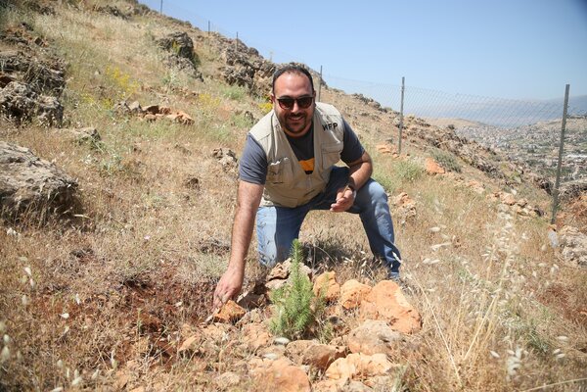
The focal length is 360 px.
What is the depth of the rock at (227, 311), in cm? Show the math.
Opposite edges: (215, 321), (235, 301)
True size: about 16.3 cm
Apparent size = sqrt((235 - 215)^2 + (321 - 301)^2) = 28 px
Distance = focal length * true size / apparent size = 360 * 16.3 / 28 = 209.6 cm
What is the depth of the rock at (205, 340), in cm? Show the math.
Opposite edges: (177, 352), (232, 327)
True size: about 30.9 cm
Apparent size = sqrt((232 - 177)^2 + (352 - 327)^2) = 60 px
Distance = focal length * true size / apparent size = 360 * 30.9 / 60 = 185.4 cm
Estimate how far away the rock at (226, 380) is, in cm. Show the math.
Opposite edges: (216, 384), (240, 375)
True size: about 11.1 cm
Apparent size = sqrt((240 - 216)^2 + (384 - 375)^2) = 26 px
Distance = focal length * true size / apparent size = 360 * 11.1 / 26 = 153.7 cm
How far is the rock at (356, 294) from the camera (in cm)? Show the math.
Opposite edges: (362, 283), (342, 307)
True size: about 19.9 cm
Apparent size = sqrt((362 - 342)^2 + (307 - 283)^2) = 31 px
Distance = focal length * true size / apparent size = 360 * 19.9 / 31 = 231.1 cm
